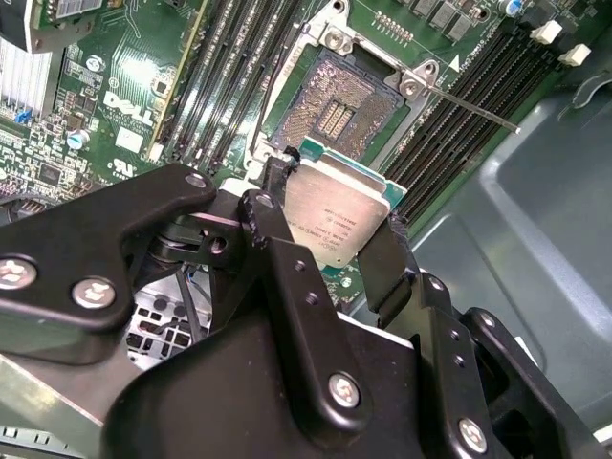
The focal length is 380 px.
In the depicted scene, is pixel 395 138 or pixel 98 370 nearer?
pixel 98 370

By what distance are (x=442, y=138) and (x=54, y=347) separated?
0.677 feet

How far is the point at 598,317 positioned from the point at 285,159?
0.423 ft

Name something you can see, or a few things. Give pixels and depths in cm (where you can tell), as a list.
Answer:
- cpu [338, 211]: 14.7 cm
- thin locking lever [478, 111]

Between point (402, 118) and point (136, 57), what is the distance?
0.142 m

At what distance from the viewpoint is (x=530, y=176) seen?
19.6 centimetres

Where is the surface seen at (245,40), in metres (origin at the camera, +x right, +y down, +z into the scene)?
(-0.029, -0.091, 0.183)

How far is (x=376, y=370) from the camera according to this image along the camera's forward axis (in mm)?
80

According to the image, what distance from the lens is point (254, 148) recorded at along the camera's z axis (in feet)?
0.702

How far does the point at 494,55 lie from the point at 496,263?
0.343 feet

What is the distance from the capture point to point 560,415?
0.088 metres

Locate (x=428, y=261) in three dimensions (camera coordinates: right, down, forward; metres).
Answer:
(0.077, 0.021, 0.236)

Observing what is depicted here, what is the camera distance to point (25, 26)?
11.9cm

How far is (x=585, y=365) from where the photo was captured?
0.134 meters

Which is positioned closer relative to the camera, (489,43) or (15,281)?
(15,281)

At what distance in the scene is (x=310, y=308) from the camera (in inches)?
2.99

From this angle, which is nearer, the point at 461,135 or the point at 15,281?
the point at 15,281

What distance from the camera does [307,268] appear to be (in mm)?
88
